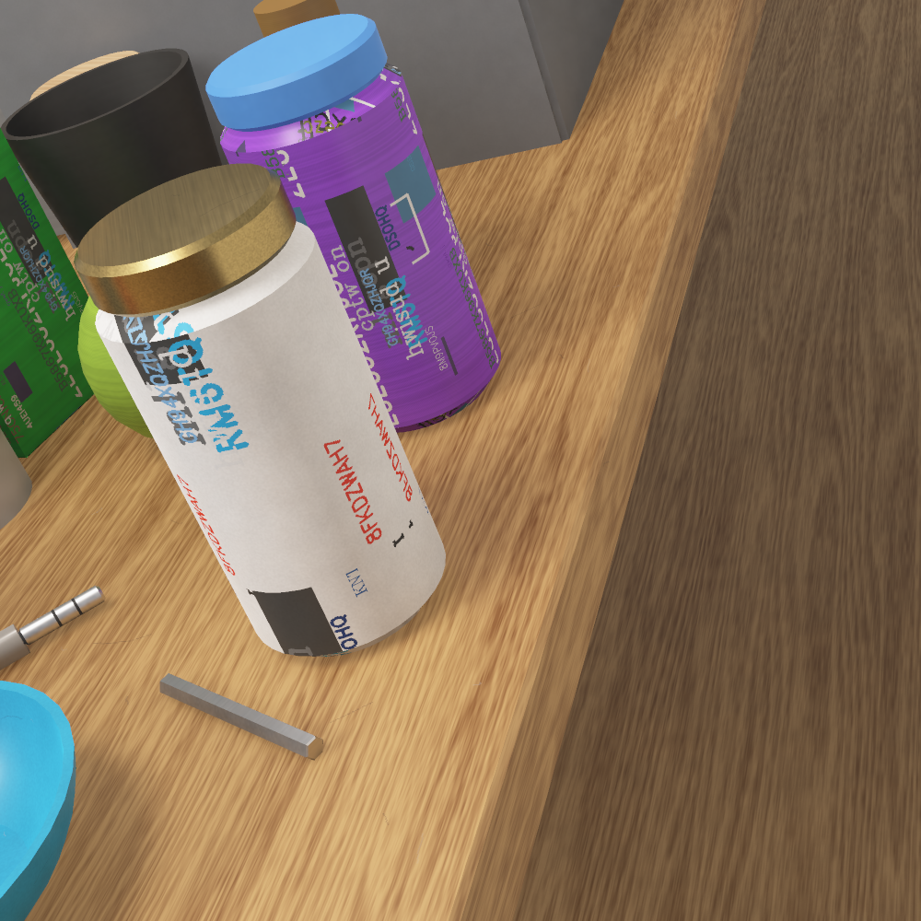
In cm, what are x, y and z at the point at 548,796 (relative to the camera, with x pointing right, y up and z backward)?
(8.5, -32.3, -138.8)

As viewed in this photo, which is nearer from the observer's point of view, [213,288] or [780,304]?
[213,288]

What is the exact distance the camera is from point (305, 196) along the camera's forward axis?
466 millimetres

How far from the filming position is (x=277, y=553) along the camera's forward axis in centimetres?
39.9

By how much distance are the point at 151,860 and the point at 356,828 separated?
59 mm

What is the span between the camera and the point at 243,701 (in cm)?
42.4

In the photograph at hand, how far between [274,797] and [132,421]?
20.1 centimetres

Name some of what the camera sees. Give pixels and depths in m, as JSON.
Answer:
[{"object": "plug", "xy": [45, 625], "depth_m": 0.480}]

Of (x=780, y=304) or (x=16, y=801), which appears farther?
(x=780, y=304)

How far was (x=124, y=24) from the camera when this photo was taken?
716mm

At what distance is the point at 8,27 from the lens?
73.2 centimetres

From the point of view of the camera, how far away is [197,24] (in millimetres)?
707

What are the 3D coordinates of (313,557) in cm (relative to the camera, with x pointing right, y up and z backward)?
(-4.1, -2.7, -40.0)

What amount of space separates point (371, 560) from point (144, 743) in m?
0.089

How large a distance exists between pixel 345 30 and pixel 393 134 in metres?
0.037

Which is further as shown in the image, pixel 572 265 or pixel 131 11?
pixel 131 11

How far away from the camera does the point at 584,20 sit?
759mm

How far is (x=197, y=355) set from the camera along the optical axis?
0.365 m
